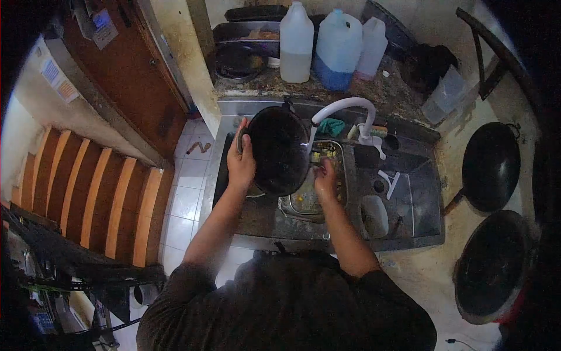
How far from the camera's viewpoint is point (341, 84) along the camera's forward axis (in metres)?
0.61

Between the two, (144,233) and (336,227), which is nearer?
(336,227)

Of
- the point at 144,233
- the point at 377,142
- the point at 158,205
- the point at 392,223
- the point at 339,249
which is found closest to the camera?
the point at 339,249

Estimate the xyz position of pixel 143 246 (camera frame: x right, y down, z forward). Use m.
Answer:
(-1.140, 0.569, 1.193)

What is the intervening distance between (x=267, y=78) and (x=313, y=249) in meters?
0.67

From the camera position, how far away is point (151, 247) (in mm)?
1243

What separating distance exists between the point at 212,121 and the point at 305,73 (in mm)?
533

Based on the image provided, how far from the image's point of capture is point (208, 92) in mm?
683

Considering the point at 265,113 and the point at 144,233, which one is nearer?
the point at 265,113

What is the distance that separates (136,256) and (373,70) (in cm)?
203.3

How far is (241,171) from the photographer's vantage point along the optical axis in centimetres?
38.1

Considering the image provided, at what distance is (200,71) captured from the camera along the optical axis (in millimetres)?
567

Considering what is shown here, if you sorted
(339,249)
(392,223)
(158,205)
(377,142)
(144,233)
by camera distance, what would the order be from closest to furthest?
(339,249)
(377,142)
(392,223)
(144,233)
(158,205)

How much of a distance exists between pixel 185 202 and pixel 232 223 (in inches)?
52.65

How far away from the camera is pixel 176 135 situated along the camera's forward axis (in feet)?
5.23

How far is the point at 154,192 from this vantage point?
136.4cm

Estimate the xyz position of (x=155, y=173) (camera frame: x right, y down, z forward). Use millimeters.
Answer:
(-1086, -77, 1393)

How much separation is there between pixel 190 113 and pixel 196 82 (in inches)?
49.12

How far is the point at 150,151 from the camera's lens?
1306 millimetres

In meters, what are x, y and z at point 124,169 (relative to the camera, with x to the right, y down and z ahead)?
(-1.389, -0.112, 1.241)

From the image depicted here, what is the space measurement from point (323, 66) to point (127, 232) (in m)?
1.79

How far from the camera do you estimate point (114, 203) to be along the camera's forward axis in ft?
3.75

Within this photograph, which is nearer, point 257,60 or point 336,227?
point 336,227
